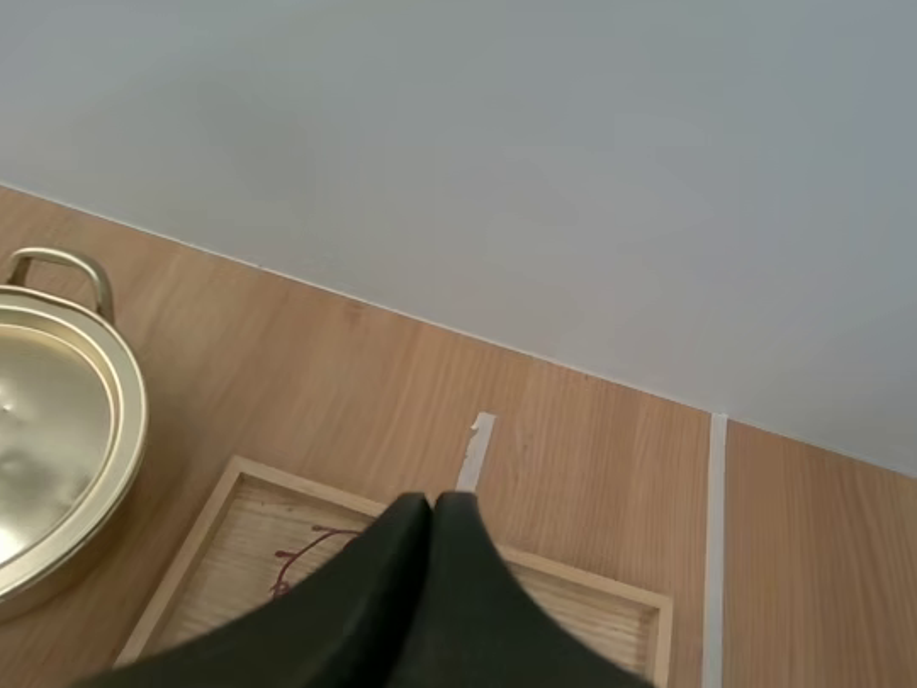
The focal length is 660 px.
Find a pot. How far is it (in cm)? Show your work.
Pixel: (55, 396)
Edge pixels: (55, 250), (55, 592)
Span in the image = 592 - 250 = 342 px
True span ≈ 17.1 cm
Distance from the camera = focal length × true span / span in the image = 660 × 17.1 / 342 = 33.0 cm
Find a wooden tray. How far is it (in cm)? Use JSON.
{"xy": [270, 524], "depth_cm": 36.3}
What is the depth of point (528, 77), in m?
0.313
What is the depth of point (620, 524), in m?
0.417
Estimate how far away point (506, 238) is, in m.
0.399
